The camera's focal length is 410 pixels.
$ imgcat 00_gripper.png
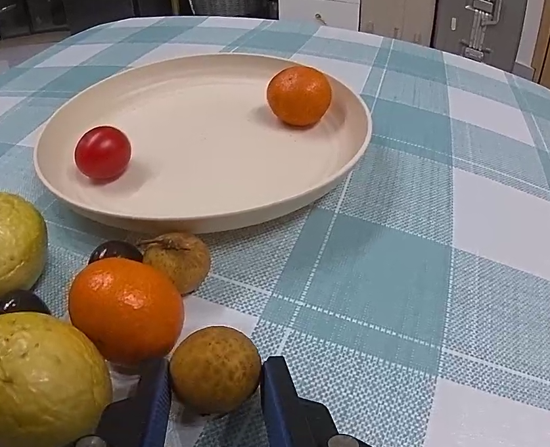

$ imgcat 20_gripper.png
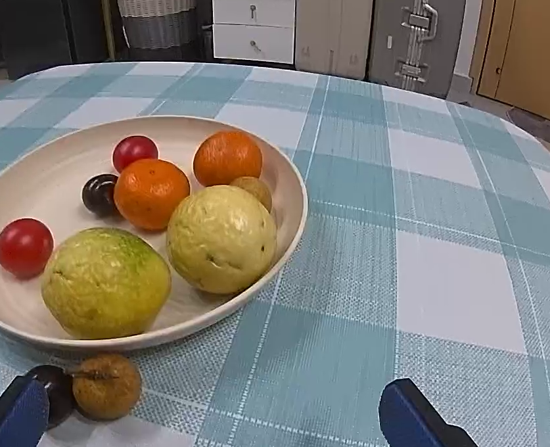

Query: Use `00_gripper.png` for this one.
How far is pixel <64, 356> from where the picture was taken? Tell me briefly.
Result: 3.9 inches, roughly.
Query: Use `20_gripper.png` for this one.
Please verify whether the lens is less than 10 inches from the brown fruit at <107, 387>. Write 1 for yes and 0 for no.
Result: 1
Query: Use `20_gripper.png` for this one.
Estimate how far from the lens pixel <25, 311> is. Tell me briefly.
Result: Approximately 6.8 inches.
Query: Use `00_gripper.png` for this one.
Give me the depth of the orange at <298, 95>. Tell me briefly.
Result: Depth: 9.8 inches.
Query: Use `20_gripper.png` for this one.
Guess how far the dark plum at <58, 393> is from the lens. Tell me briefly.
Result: Maybe 5.0 inches.
